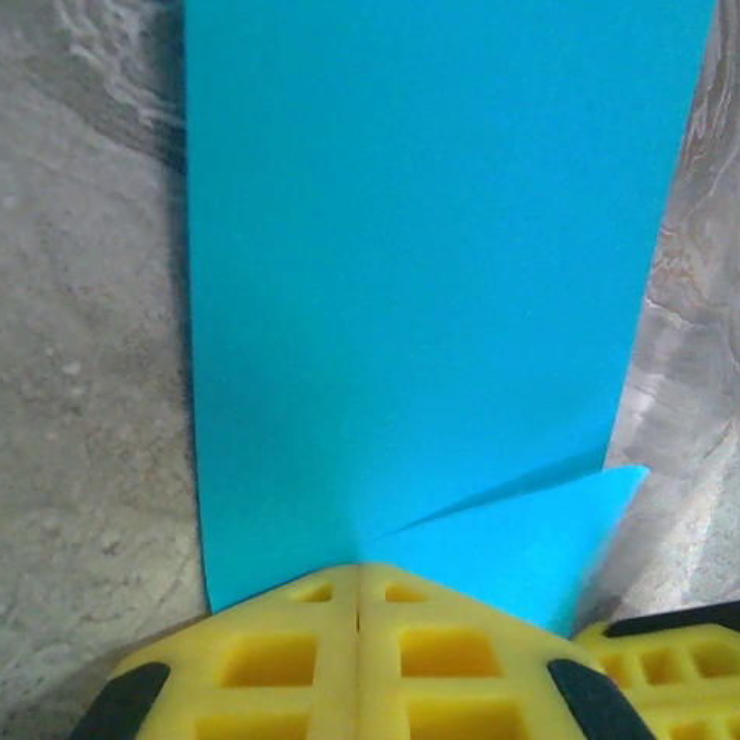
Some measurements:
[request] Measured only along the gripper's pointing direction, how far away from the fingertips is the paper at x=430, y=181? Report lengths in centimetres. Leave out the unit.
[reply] 1.5
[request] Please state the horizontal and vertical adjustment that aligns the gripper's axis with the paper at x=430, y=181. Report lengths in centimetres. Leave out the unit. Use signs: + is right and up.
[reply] (1.0, 6.0)
